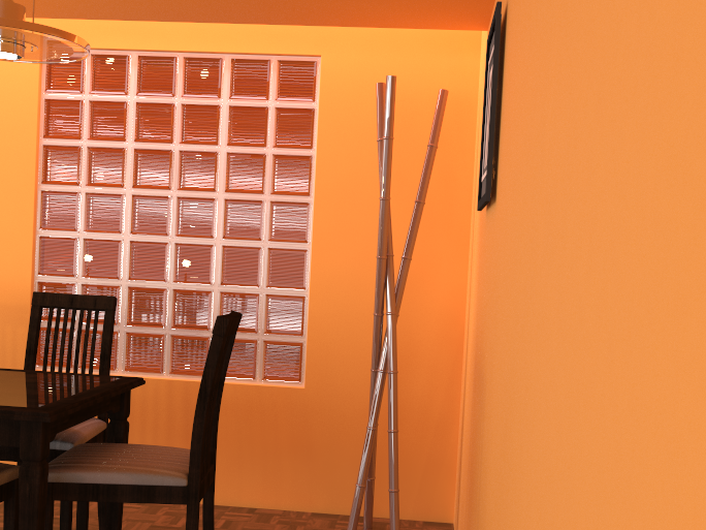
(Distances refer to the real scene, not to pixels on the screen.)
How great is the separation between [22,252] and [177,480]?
165cm

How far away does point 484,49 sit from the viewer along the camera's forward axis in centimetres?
311

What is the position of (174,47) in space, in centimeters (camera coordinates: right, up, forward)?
(-67, 82, 349)

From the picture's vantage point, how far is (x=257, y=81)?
3.48 metres

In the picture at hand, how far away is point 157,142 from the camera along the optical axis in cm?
350

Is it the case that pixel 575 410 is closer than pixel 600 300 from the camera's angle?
No

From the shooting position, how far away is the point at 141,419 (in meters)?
3.49

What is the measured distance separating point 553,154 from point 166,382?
2.59 meters

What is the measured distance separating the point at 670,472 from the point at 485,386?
1.59 m

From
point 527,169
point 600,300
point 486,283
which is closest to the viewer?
point 600,300

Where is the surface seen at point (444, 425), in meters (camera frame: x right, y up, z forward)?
(0.34, -0.60, 3.40)

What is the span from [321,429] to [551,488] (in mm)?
2492

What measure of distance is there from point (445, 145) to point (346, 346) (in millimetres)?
832

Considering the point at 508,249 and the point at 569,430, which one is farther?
the point at 508,249

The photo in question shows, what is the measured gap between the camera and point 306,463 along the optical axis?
3437mm

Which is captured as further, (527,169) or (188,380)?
(188,380)

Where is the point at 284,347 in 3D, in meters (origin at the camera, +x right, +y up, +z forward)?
(-0.26, -0.31, 3.46)

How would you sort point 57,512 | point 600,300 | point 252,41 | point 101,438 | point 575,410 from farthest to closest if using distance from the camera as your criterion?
point 252,41 → point 57,512 → point 101,438 → point 575,410 → point 600,300

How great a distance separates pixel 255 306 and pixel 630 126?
284cm

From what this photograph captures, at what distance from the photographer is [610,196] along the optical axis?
0.77 metres

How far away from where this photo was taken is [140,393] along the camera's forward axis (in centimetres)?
349

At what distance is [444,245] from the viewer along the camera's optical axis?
3398mm

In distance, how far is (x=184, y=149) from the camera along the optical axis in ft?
11.5
